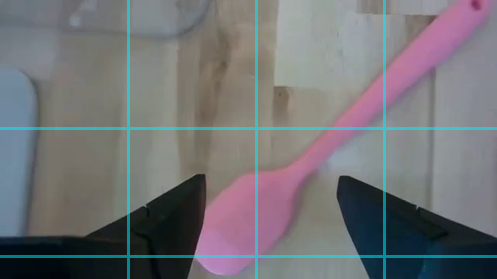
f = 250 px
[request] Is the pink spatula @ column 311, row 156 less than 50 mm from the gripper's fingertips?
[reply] Yes.
